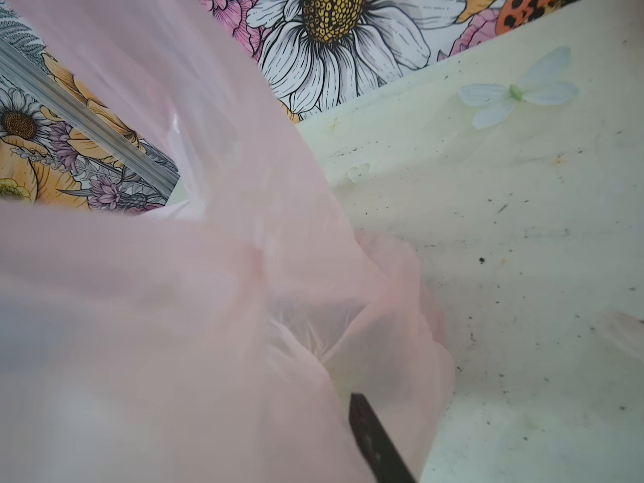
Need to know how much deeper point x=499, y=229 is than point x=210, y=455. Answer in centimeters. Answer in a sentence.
With point x=210, y=455 set to zero depth, point x=499, y=229 sits at 15.0cm.
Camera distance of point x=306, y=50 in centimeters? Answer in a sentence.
The depth at point x=306, y=50 is 44.8cm.
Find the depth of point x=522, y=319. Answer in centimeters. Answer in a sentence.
The camera sees point x=522, y=319 at a depth of 21.2cm.
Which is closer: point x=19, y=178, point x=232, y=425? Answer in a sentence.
For point x=19, y=178 versus point x=232, y=425, closer to the camera is point x=232, y=425.
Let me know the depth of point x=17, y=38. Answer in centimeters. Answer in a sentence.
Point x=17, y=38 sits 51.7cm from the camera.
